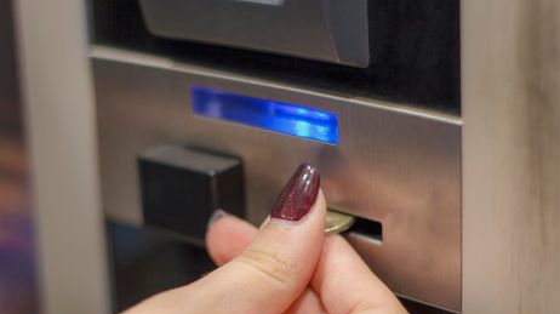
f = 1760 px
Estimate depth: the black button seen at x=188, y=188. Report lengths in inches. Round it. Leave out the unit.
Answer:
24
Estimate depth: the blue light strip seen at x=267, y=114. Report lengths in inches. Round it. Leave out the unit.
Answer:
23
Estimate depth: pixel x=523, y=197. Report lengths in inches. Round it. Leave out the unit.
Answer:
21
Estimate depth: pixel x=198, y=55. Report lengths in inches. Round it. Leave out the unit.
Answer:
24
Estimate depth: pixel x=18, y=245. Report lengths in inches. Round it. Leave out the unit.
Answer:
28
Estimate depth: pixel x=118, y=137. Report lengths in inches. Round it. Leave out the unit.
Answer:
25
